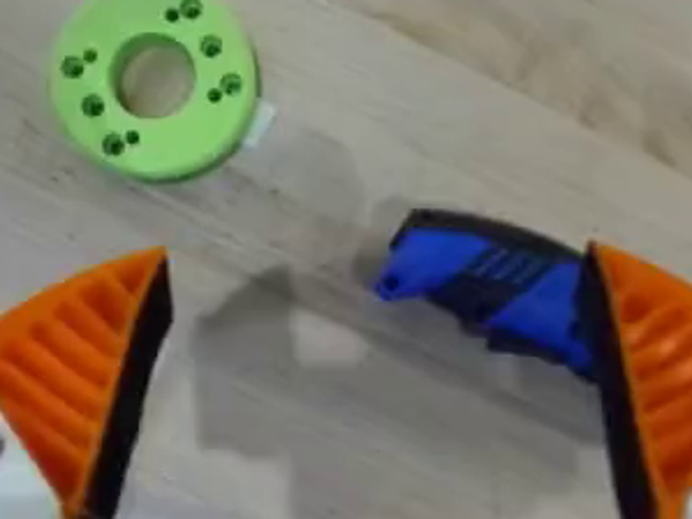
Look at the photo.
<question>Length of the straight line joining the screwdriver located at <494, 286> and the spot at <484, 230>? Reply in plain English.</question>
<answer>Straight-line distance, the screwdriver located at <494, 286> to the spot at <484, 230>: 2.4cm.</answer>
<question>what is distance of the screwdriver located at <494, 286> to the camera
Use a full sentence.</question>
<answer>From where the picture was taken, the screwdriver located at <494, 286> is about 35.4cm away.</answer>
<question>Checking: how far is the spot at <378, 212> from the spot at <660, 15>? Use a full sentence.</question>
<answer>distance from the spot at <378, 212> to the spot at <660, 15> is roughly 16.9cm</answer>
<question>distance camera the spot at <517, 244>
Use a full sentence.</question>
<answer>The z-distance from the camera to the spot at <517, 244> is 35.3cm.</answer>
